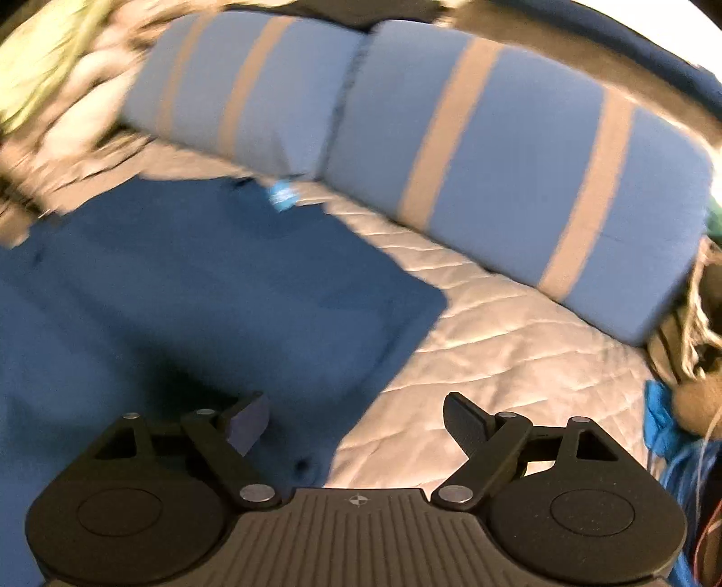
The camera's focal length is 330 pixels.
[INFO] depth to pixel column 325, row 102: 18 inches.
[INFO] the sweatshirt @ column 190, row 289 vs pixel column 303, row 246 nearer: The sweatshirt @ column 190, row 289.
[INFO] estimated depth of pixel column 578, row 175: 13 inches.
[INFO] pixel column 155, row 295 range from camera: 11 inches.
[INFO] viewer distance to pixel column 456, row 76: 14 inches.
